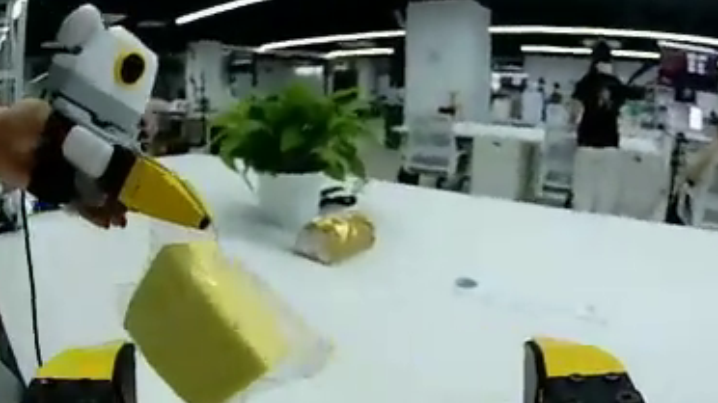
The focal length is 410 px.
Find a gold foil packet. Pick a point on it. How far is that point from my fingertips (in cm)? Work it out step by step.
Where the fingertips would meet: pixel (363, 335), depth ≈ 12.8 cm
Gold foil packet: pixel (332, 238), depth ≈ 72.1 cm
Ahead = object depth - fingertip depth = 72.1 - 12.8 = 59.3 cm
Right of the fingertips ≈ -0.5 cm
Down from the fingertips ≈ 6.8 cm
Straight-line distance = √(ahead² + right² + down²) = √(59.3² + (-0.5)² + 6.8²) = 59.7 cm
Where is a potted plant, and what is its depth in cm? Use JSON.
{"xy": [298, 135], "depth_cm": 84.0}
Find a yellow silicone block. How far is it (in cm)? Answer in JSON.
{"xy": [199, 321], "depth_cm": 18.7}
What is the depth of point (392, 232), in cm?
89.0
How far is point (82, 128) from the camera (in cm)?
20.8
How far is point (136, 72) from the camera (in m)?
0.267
